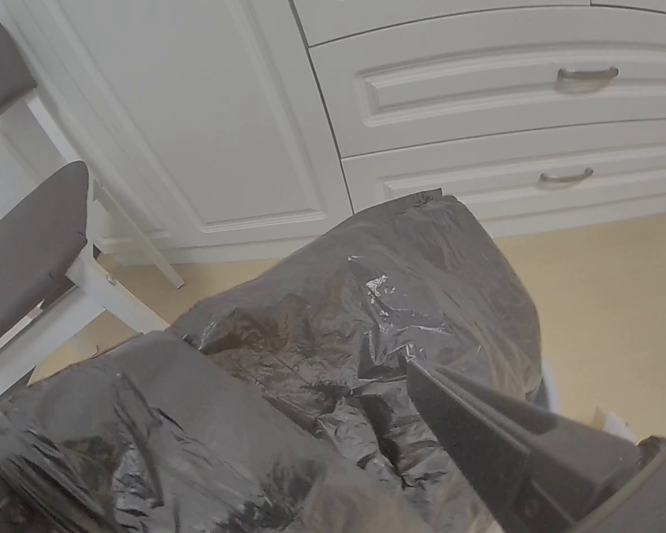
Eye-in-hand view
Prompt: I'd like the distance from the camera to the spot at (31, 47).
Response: Maybe 23.8 centimeters.

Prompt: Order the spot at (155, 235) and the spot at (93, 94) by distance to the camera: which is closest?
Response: It's the spot at (93, 94).

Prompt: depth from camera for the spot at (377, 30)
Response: That's 29.8 centimeters.

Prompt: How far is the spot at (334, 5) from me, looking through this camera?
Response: Its depth is about 27.1 centimeters.

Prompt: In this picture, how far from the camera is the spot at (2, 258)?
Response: I'd estimate 21.6 centimeters.

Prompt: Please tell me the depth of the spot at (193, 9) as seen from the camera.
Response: About 25.9 centimeters from the camera.

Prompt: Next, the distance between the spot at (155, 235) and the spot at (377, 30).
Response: About 68.2 centimeters, straight-line.

